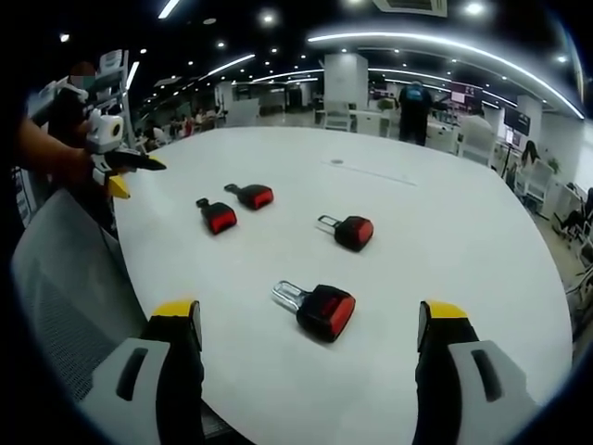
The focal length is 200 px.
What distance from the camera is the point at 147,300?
19.6 centimetres

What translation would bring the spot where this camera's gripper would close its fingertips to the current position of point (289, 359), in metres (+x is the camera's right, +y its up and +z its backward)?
(-0.018, -0.077, -0.029)

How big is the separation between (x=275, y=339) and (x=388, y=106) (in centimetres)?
404.0

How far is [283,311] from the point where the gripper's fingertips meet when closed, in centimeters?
9.3

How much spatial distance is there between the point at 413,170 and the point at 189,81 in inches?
280.83

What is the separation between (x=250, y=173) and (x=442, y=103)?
4.554 m

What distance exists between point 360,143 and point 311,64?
19.676 feet

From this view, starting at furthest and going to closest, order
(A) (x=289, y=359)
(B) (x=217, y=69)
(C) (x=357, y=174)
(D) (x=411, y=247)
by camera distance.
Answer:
(B) (x=217, y=69) > (C) (x=357, y=174) > (D) (x=411, y=247) > (A) (x=289, y=359)

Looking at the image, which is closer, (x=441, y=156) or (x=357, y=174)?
(x=357, y=174)

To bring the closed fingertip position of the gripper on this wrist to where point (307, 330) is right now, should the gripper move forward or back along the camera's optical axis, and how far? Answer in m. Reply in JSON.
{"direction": "forward", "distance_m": 0.055}

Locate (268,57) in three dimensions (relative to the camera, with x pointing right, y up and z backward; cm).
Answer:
(-113.4, 515.1, -464.7)

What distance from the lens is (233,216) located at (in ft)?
1.093

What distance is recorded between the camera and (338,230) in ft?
0.948

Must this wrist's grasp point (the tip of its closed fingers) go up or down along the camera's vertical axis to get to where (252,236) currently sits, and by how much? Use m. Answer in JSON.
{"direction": "up", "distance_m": 0.030}

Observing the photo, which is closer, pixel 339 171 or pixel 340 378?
pixel 340 378

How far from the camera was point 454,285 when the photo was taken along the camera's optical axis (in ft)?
0.664

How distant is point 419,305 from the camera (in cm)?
19.0

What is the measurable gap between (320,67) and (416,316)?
669.1 cm

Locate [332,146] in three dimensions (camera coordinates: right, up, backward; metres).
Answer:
(0.124, 0.309, -0.803)

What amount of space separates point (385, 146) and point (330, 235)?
2.282 feet

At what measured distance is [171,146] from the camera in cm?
134.8

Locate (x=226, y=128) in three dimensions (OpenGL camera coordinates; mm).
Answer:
(-778, 899, -1725)

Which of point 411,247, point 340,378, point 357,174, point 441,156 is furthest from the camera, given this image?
point 441,156

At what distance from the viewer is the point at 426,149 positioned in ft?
2.706

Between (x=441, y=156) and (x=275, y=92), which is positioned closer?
(x=441, y=156)

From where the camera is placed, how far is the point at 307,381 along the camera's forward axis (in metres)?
0.134

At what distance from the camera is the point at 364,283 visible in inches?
9.02
